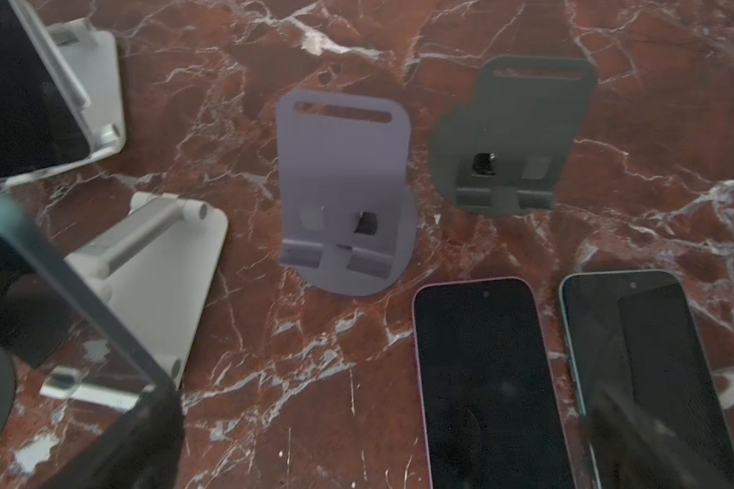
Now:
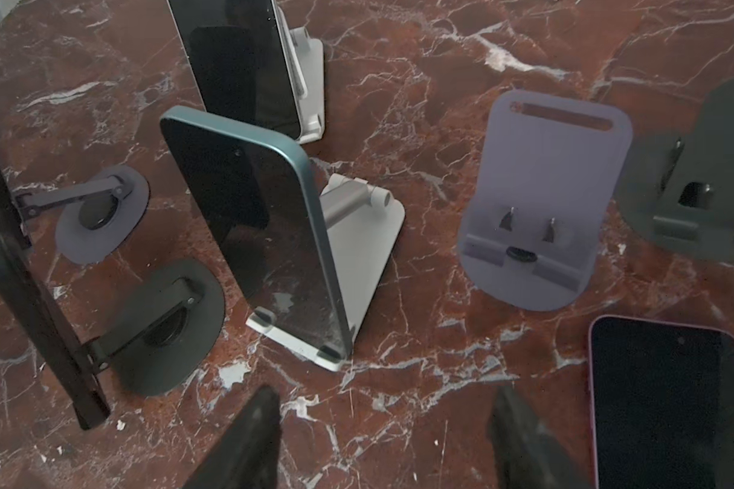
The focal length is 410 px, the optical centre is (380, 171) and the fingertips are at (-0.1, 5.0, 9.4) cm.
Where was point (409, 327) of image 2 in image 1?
[244, 342]
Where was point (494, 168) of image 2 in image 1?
[292, 171]
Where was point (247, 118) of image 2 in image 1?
[11, 140]
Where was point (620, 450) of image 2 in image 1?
[444, 405]
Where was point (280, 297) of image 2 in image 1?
[92, 346]
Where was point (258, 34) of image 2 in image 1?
out of view
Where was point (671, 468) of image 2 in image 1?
[485, 408]
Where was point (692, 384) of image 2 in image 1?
[496, 330]
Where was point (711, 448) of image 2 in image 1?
[513, 379]
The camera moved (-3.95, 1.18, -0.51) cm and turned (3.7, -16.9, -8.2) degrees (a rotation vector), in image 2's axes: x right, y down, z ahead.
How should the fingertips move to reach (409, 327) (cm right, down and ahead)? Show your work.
Same point in image 1: (244, 342)
Lens distortion: small
With the camera's turn undone = (244, 342) rotated by (-3.7, 16.9, 8.2) degrees = (344, 350)
Parallax in x = 344 - 409 = -65 px
Pixels from centre = 344 - 380 = -36 px
Depth = (focal length × move right - pixels from centre × move ahead) / parallax = (410 × (-3.95) - (-36) × (-0.51)) / (-65) = (-1619.5 - 18.36) / (-65) = -1637.86 / (-65) = 25.2 cm
Right of the camera ≈ 1.8 cm
Down from the camera ≈ 9.0 cm
Offset = (right, down, depth) - fingertips = (1.8, 9.0, 25.2) - (-0.1, 5.0, 9.4) = (1.9, 4.0, 15.8) cm
Between the fingers? no
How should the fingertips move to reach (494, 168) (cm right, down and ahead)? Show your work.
Same point in image 1: (292, 171)
Lens distortion: small
With the camera's turn undone = (292, 171) rotated by (-3.7, 16.9, 8.2) degrees = (413, 194)
Parallax in x = 413 - 494 = -81 px
Pixels from centre = 413 - 380 = 33 px
Depth = (focal length × move right - pixels from centre × move ahead) / parallax = (410 × (-3.95) - 33 × (-0.51)) / (-81) = (-1619.5 - (-16.83)) / (-81) = -1602.67 / (-81) = 19.8 cm
Right of the camera = (x - centre x) × depth / focal length = (494 - 380) × 19.8 / 410 = 5.5 cm
Down from the camera = (y - centre y) × depth / focal length = (168 - 171) × 19.8 / 410 = -0.1 cm
Offset = (right, down, depth) - fingertips = (5.5, -0.1, 19.8) - (-0.1, 5.0, 9.4) = (5.6, -5.1, 10.4) cm
Between the fingers? no
